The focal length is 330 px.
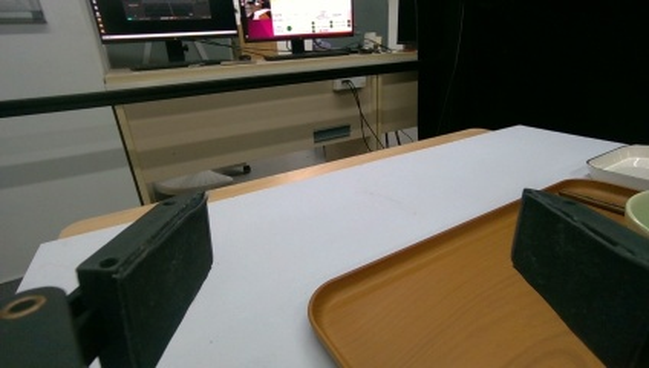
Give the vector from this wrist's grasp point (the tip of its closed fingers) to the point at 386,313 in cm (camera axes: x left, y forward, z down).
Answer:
(-3.3, 11.6, 8.3)

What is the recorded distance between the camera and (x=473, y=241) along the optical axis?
0.301 metres

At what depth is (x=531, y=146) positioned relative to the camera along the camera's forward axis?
1.824 ft

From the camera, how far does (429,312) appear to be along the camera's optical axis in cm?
22.6

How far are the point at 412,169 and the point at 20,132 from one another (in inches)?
49.55

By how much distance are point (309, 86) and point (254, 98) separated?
0.858 feet

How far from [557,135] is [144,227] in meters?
0.715

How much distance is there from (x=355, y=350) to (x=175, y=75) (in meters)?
1.252

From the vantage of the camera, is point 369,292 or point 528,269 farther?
point 369,292

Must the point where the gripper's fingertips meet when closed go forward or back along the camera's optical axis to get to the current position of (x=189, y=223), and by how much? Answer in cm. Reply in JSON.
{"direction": "back", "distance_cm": 3.0}

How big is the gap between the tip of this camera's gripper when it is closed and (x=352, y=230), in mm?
230

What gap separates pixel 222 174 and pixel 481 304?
6.617 feet

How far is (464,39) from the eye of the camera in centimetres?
133.3

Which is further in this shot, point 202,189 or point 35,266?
point 202,189

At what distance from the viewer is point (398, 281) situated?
0.257m

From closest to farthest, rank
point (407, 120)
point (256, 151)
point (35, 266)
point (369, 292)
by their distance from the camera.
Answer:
point (369, 292) → point (35, 266) → point (256, 151) → point (407, 120)

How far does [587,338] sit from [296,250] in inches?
10.03

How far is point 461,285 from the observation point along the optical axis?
0.813ft

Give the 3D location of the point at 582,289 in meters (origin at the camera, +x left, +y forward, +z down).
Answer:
(-0.056, 0.071, 0.023)

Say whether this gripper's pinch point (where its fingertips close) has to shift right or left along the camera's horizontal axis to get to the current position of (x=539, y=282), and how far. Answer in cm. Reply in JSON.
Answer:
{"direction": "right", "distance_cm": 4.4}

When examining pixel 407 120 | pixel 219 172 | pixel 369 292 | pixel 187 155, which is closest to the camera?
pixel 369 292

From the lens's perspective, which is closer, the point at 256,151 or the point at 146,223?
the point at 146,223

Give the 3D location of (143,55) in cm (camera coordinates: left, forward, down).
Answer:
(95.6, 174.0, -67.1)

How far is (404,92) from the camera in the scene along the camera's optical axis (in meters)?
1.747

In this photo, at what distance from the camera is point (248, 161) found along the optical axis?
149.5 cm

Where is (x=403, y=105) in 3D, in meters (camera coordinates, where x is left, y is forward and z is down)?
(-0.426, 1.772, -0.417)

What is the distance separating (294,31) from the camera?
1.684m
